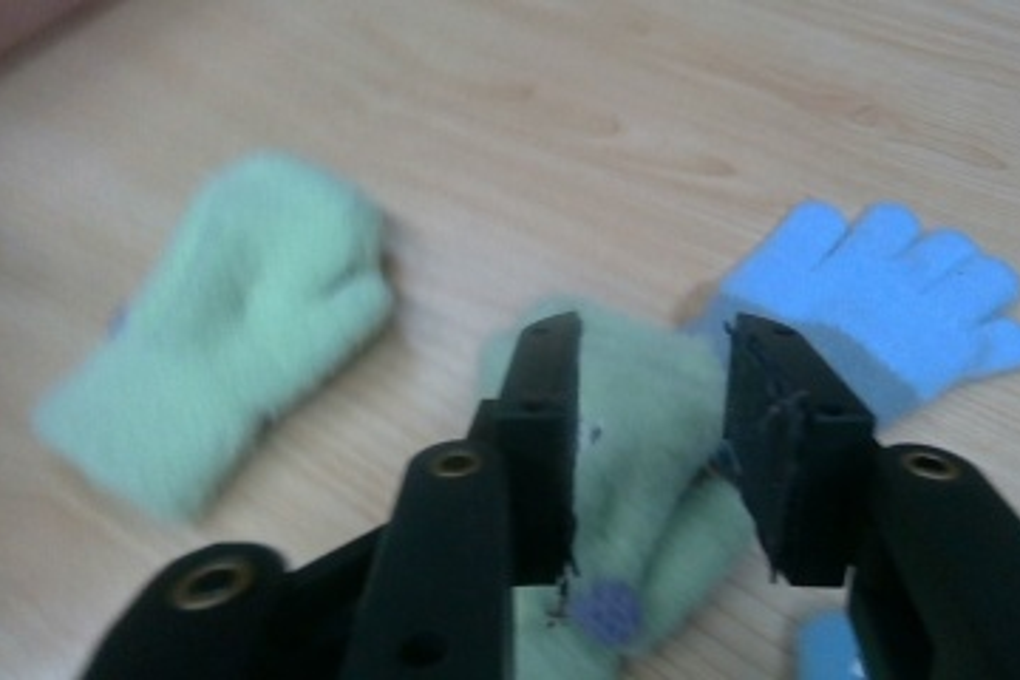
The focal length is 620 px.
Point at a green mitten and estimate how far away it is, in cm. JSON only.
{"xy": [262, 301], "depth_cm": 18.5}
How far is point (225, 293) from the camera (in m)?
0.188
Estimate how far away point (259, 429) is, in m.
0.174
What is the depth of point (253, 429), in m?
0.172
